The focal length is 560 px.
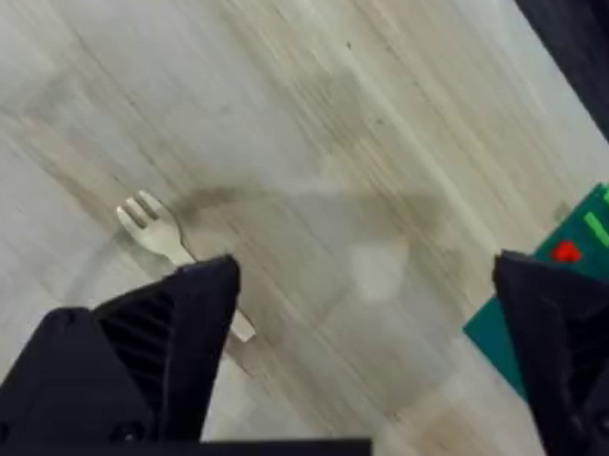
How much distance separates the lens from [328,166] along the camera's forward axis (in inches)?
14.72

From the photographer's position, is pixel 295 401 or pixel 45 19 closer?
pixel 45 19

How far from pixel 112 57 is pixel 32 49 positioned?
1.61 inches

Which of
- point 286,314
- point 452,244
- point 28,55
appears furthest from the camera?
point 452,244

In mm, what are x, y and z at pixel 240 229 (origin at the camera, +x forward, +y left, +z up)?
(363, 40, -1)

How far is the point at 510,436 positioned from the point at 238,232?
26.4cm

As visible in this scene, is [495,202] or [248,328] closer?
[248,328]

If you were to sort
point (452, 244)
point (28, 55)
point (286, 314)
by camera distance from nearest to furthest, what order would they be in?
point (28, 55)
point (286, 314)
point (452, 244)

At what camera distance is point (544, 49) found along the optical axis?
407 mm

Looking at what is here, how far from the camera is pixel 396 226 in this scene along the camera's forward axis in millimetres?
387

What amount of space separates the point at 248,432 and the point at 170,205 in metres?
0.157

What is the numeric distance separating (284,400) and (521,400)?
18.8 centimetres

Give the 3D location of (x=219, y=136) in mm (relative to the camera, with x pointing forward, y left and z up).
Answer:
(357, 52, 57)

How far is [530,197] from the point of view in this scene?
0.411m

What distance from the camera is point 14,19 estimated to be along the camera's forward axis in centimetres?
32.8

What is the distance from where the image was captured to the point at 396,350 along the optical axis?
15.47 inches

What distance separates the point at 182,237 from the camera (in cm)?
35.5

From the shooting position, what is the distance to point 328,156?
1.226 feet

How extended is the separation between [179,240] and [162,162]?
1.90 inches

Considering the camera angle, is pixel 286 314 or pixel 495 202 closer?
pixel 286 314

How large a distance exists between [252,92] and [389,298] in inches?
6.57

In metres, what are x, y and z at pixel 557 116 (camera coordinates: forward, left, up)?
(0.413, -0.195, 0.086)

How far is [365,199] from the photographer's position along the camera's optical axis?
1.250 ft
